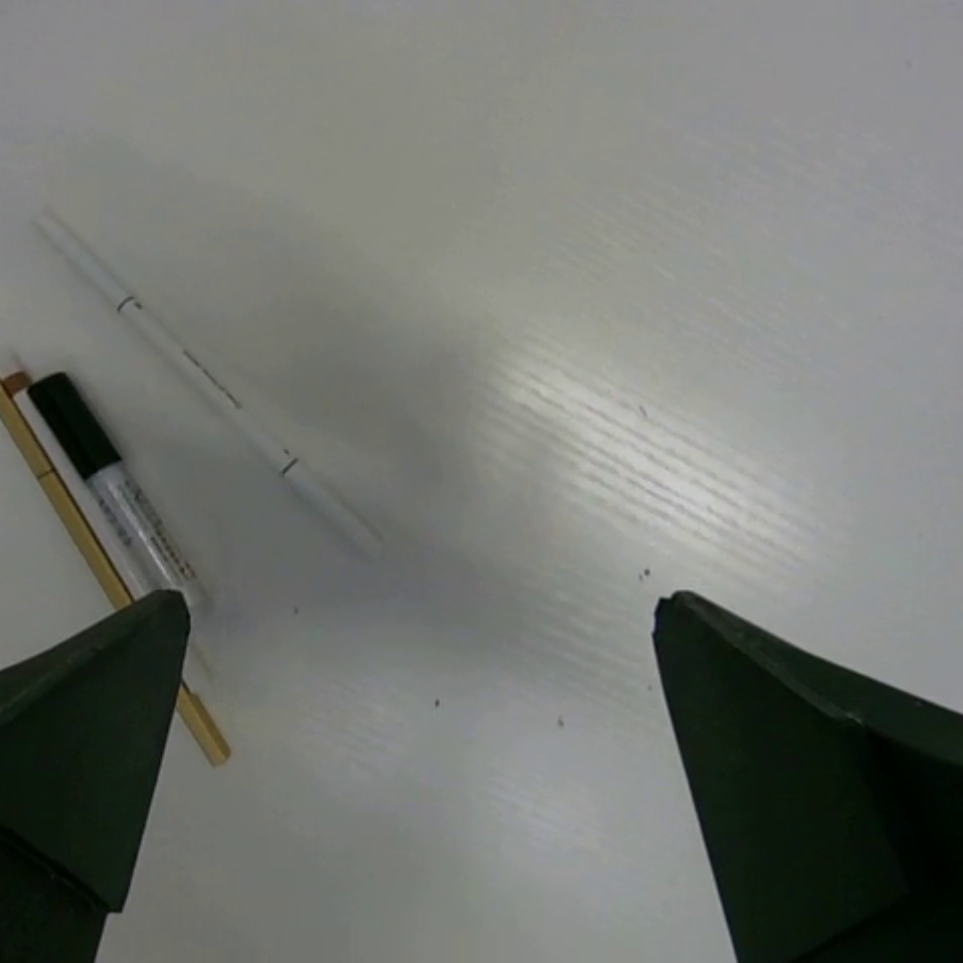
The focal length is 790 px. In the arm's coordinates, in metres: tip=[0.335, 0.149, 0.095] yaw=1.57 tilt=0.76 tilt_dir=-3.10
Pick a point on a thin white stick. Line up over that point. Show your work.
Thin white stick: at (287, 466)
Where the gripper would land: (436, 524)
Gap right in the picture ≈ -0.049 m
Gap up in the picture ≈ 0.020 m
Picture right, in the arm's axes = (cos(yaw), sin(yaw)) = (cos(1.57), sin(1.57)) = (0.001, 1.000)
Picture up, in the arm's axes = (-sin(yaw), cos(yaw)) = (-1.000, 0.001)
Move = gap right × picture right + gap up × picture up = -0.049 × (0.001, 1.000) + 0.020 × (-1.000, 0.001) = (-0.020, -0.049) m
New position = tip + move = (0.335, 0.149) + (-0.020, -0.049) = (0.315, 0.100) m
Distance to move = √((-0.020)² + (-0.049)²) = 0.053 m
Lined up before the move (within 0.02 m)? 0.053 ≥ 0.02, so no
